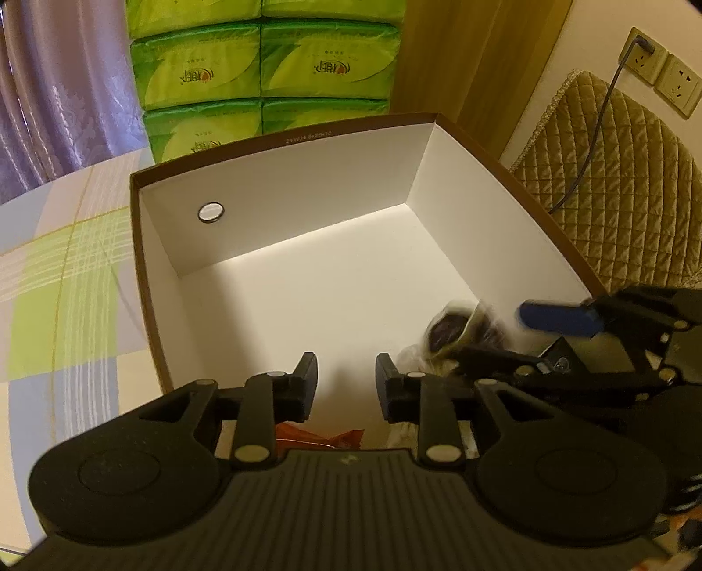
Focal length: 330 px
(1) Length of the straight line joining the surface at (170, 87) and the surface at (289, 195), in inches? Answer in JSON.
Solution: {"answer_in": 6.9}
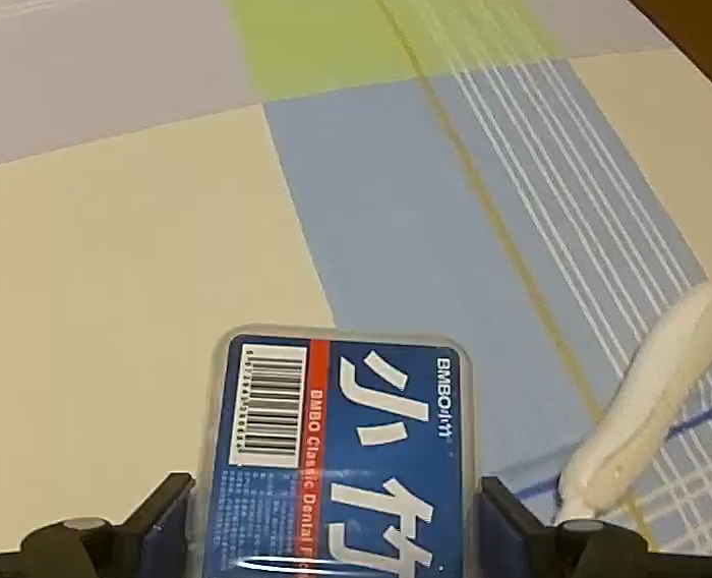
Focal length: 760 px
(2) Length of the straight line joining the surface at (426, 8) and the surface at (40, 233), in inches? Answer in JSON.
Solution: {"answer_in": 8.1}
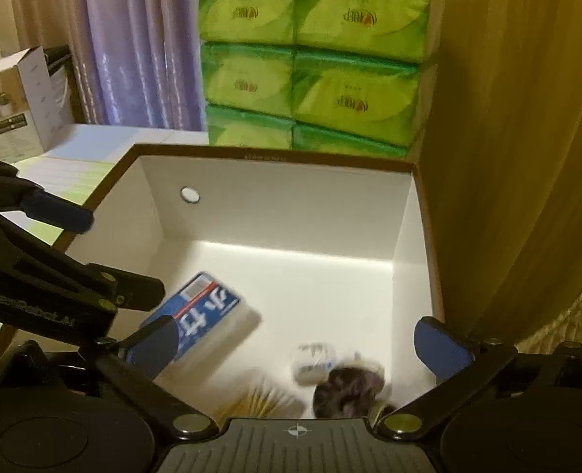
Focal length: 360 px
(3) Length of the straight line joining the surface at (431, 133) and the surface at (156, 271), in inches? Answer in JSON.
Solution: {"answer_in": 14.7}
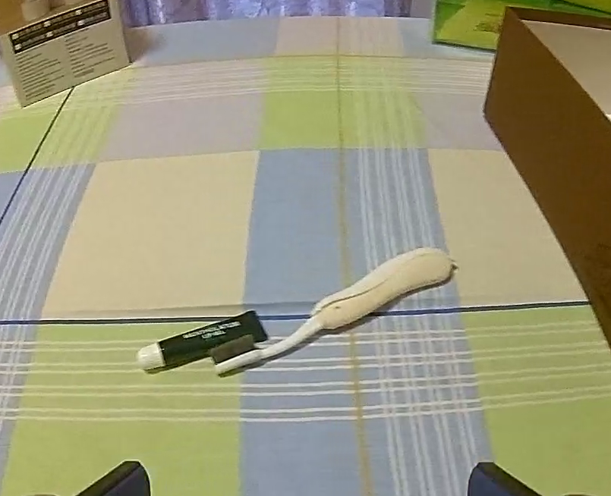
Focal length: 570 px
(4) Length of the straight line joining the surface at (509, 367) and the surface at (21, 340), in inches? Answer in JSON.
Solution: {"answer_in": 13.0}
